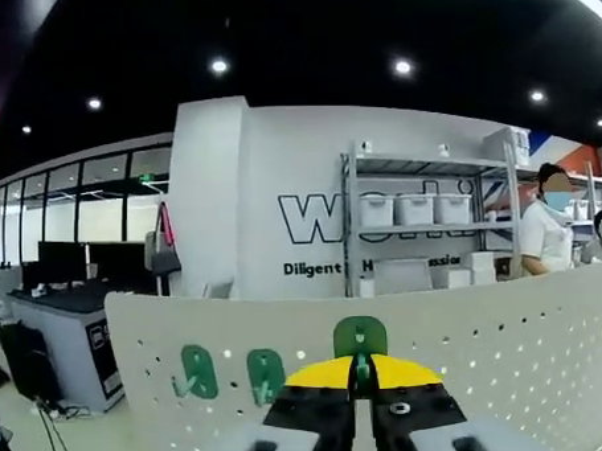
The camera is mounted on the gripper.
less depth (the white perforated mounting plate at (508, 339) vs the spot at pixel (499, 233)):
The white perforated mounting plate at (508, 339)
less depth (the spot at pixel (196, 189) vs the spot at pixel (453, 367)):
The spot at pixel (453, 367)
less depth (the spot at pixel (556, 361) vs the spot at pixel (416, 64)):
The spot at pixel (556, 361)
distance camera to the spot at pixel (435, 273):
2.45 m
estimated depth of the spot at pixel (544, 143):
2.56 m
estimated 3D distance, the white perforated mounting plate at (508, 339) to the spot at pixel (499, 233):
3.01 m
